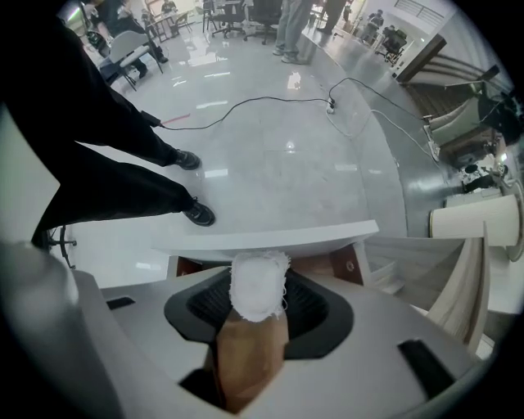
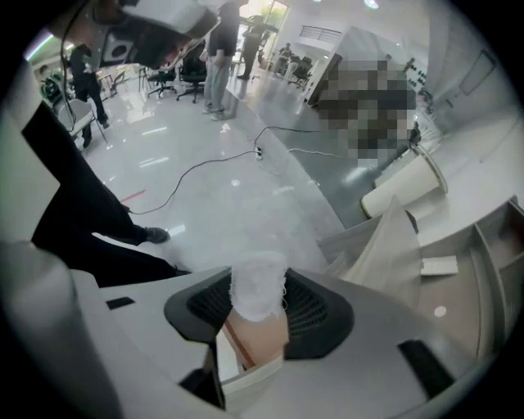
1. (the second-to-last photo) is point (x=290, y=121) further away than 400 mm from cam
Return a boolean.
True
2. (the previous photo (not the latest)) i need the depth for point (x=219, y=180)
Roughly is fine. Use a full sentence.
The picture puts point (x=219, y=180) at a depth of 688 mm.
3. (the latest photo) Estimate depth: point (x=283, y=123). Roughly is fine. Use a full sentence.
The depth of point (x=283, y=123) is 1353 mm.
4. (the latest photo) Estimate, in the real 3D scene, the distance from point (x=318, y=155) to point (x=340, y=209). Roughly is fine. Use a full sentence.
A string stretched from point (x=318, y=155) to point (x=340, y=209) would measure 650 mm.
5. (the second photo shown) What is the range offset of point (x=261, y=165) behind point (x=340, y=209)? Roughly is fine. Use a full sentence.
Point (x=261, y=165) sits deeper in the scene than point (x=340, y=209), by 326 mm.
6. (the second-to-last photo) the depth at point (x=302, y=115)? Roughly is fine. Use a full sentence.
Point (x=302, y=115) appears at a camera distance of 748 mm.
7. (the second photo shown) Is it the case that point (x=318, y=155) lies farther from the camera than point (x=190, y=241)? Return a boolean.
True
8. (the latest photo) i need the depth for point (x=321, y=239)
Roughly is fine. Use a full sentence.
Looking through the camera, point (x=321, y=239) is about 1081 mm away.
